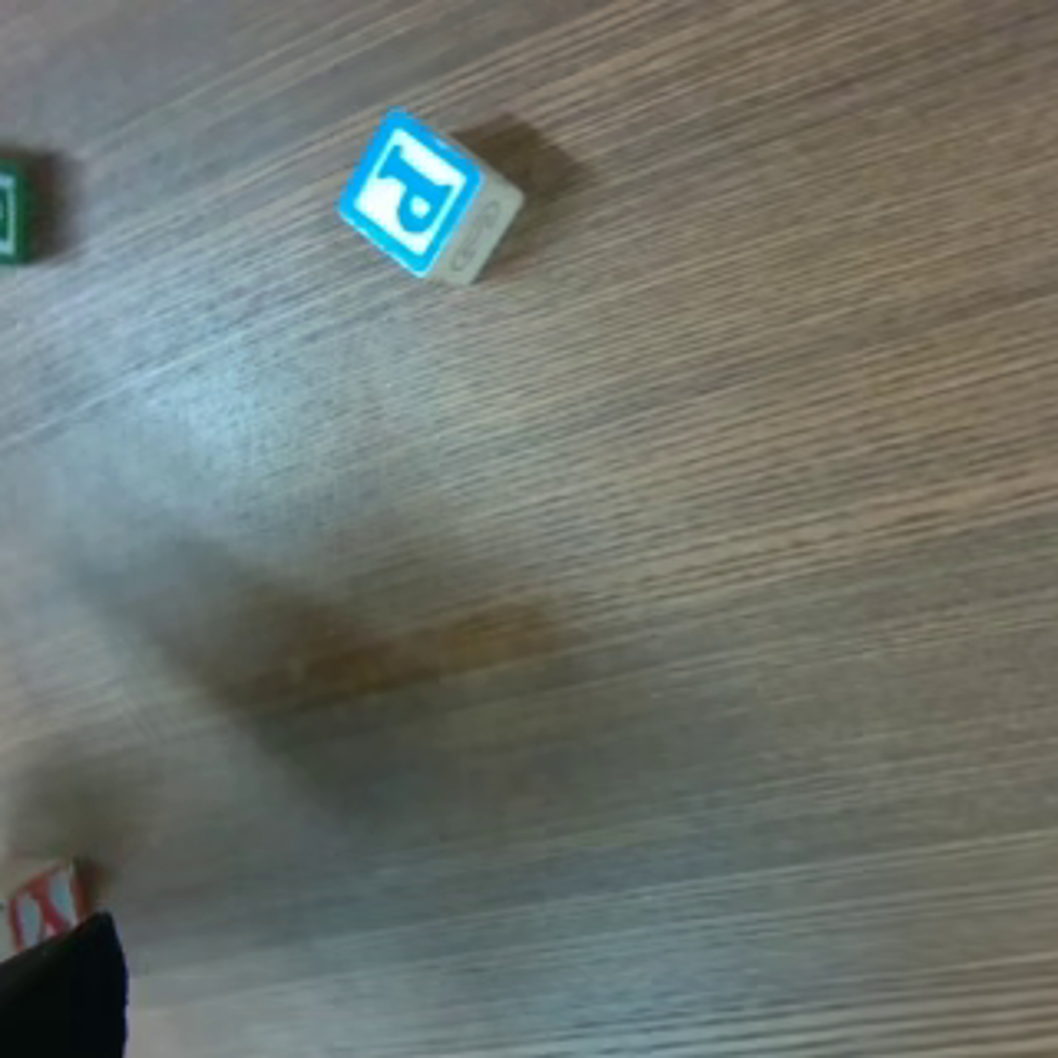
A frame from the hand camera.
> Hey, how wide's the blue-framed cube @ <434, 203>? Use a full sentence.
The estimated width of the blue-framed cube @ <434, 203> is 1.5 in.
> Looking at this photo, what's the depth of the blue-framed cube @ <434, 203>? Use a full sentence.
In camera coordinates, the blue-framed cube @ <434, 203> has a depth of 10.2 in.
